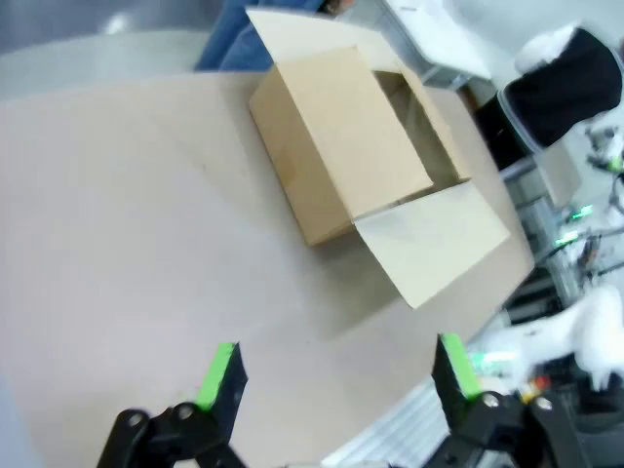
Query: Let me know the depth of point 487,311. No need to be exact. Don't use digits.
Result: Seventy-one centimetres
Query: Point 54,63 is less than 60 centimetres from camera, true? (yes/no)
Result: No
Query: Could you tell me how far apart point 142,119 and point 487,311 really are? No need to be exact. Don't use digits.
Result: Seventy-five centimetres
